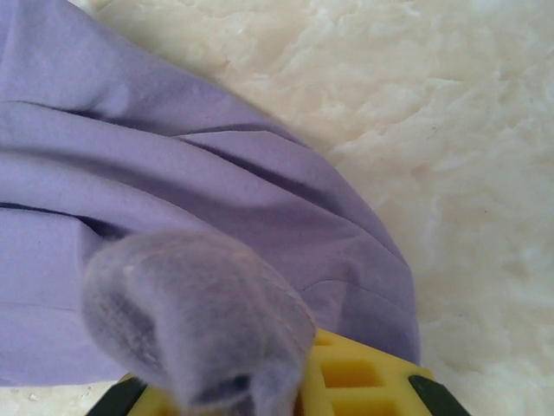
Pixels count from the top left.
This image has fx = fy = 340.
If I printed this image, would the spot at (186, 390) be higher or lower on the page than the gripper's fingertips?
lower

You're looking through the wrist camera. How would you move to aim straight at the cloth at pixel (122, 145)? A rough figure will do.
10 cm to the left; 2 cm up

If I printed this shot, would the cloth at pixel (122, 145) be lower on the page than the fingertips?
no

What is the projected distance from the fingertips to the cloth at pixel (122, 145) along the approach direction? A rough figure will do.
14 cm

